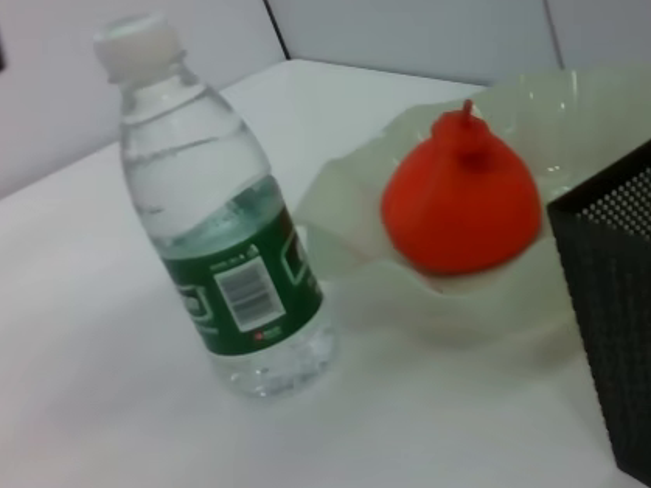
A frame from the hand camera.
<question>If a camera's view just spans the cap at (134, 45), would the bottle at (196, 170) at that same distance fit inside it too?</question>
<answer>No</answer>
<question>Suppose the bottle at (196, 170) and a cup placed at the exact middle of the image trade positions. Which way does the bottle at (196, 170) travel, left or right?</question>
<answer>Right</answer>
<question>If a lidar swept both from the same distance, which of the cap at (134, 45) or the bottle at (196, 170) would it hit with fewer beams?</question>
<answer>The cap</answer>
